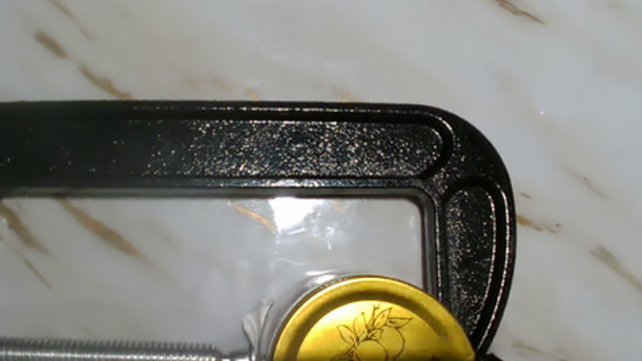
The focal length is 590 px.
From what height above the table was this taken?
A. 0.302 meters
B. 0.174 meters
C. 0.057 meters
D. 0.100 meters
A. 0.302 meters

